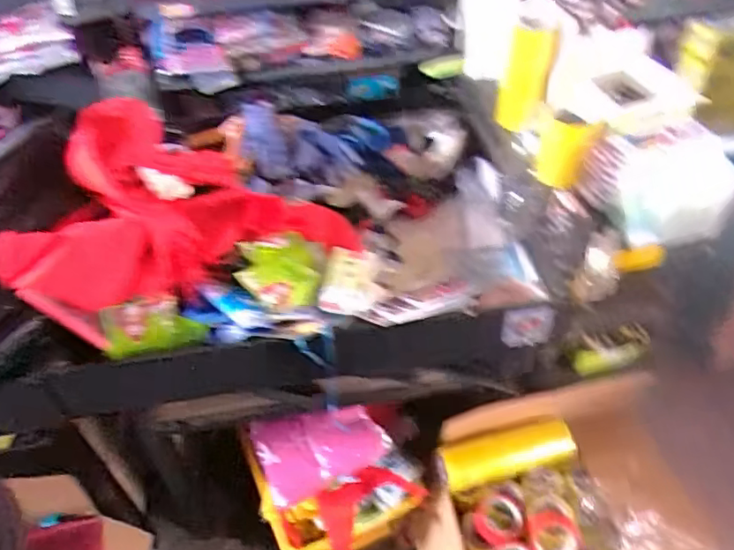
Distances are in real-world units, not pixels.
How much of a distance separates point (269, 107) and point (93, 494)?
41.62 inches

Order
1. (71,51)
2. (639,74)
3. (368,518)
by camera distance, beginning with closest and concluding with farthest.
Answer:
(639,74)
(368,518)
(71,51)

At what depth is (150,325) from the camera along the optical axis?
1.06m

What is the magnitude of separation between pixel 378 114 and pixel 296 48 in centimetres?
95.7

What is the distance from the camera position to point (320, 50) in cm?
241.1

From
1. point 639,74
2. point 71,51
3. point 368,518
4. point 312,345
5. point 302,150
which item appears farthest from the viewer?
point 71,51

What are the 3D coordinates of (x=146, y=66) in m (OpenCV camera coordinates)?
(-0.915, -0.864, 2.428)

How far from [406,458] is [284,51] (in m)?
1.82

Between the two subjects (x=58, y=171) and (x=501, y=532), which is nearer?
(x=501, y=532)

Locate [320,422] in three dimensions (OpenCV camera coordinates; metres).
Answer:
(-0.106, 0.338, 1.342)

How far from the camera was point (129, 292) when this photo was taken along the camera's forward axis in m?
1.06

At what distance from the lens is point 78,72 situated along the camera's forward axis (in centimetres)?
235.8

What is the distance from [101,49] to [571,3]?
6.260ft

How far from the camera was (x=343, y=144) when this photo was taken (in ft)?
5.06

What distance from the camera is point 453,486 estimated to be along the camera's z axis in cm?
138.2

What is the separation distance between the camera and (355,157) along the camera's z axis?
4.986 ft

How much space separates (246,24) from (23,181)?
54.49 inches

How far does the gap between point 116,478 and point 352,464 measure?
57.2 cm

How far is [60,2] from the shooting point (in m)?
2.31

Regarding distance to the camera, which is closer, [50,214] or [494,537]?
[494,537]

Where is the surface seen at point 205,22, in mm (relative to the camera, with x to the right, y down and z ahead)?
(-703, -1097, 2543)

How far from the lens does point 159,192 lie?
1110mm
